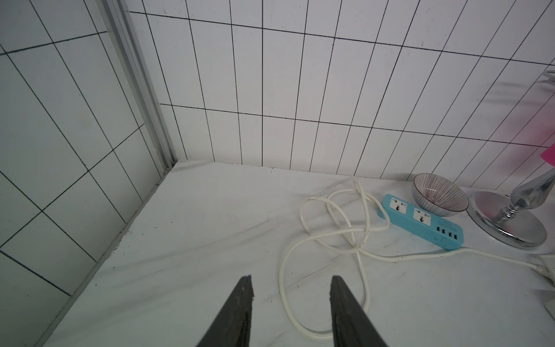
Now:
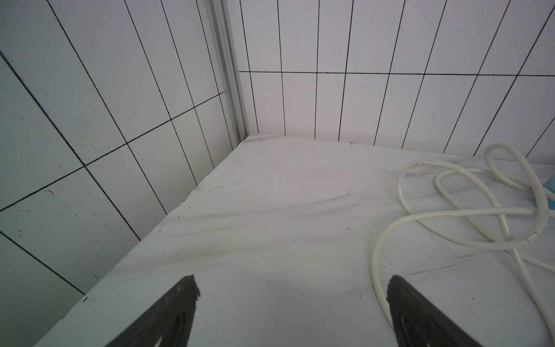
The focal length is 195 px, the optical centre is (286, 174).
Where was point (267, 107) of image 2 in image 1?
[194, 136]
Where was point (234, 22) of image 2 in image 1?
[151, 61]
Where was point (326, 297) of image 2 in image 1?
hidden
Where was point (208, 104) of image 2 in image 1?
[128, 141]
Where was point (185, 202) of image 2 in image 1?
[118, 250]
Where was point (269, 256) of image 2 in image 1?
[205, 287]
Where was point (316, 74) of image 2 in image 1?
[238, 113]
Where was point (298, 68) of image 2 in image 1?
[221, 108]
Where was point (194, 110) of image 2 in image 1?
[113, 153]
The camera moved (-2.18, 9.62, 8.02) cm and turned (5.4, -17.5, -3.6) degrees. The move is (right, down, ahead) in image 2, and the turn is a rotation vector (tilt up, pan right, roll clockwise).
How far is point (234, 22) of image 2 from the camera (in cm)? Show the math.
In image 1: (151, 61)
Lens distortion: small, but non-square pixels can throw off triangulation
Depth by eye ≈ 37.7 cm
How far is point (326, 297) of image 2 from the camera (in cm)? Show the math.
In image 1: hidden, so can't triangulate
Depth by eye ≈ 19.3 cm
